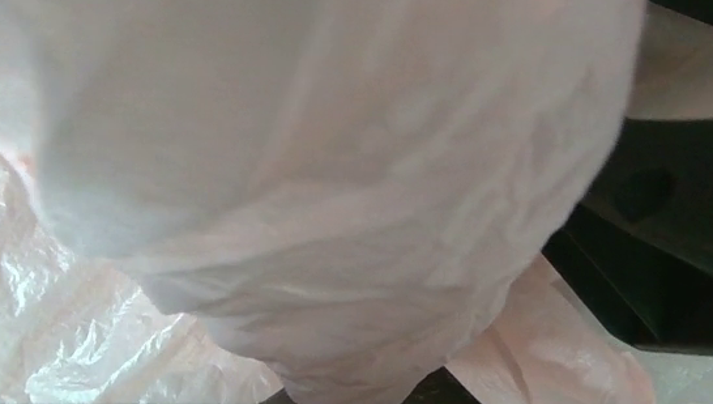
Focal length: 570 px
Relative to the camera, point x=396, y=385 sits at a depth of 3.4 in.
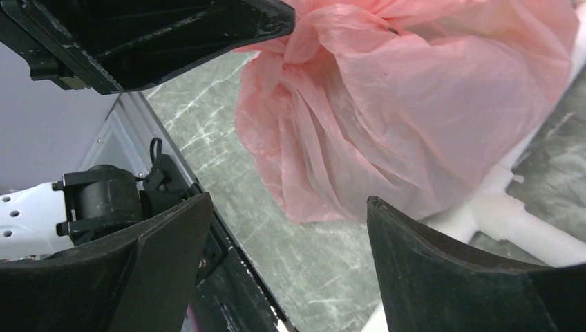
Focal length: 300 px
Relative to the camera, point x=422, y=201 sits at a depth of 8.0 in.
